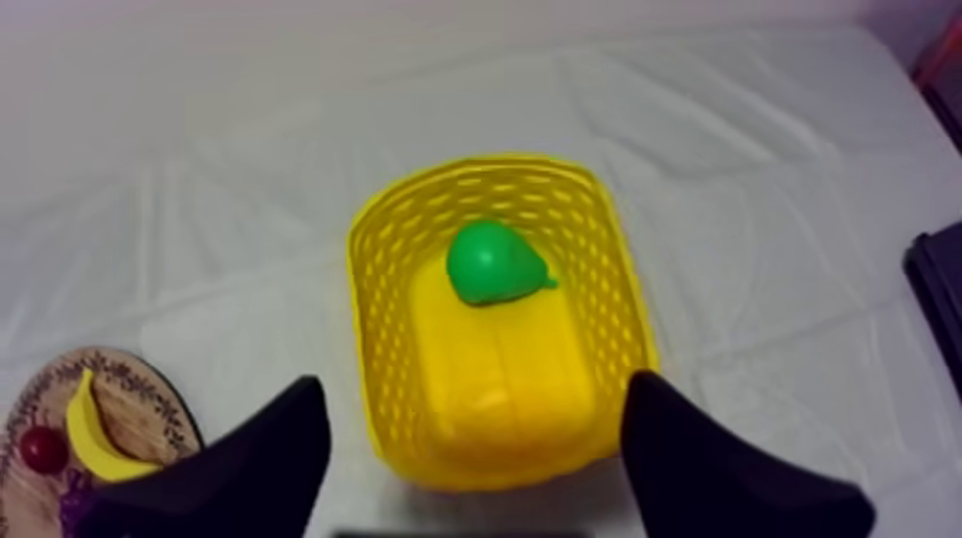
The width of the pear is 6.5 centimetres.
